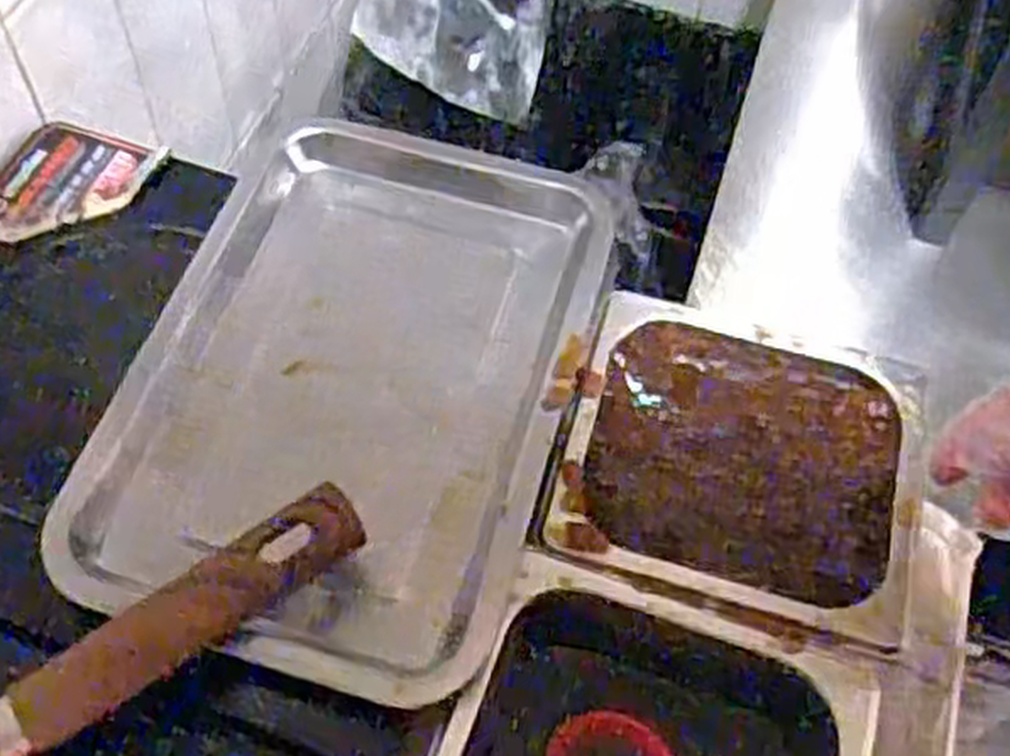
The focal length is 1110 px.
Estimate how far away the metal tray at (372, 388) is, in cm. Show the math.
Endpoints: (422, 139), (248, 662)
Physical size ≈ 28.4 cm
Size in the image = sqrt((422 - 248)^2 + (662 - 139)^2) = 551 px
Depth = focal length * physical size / size in the image = 1110 * 28.4 / 551 = 57.2 cm
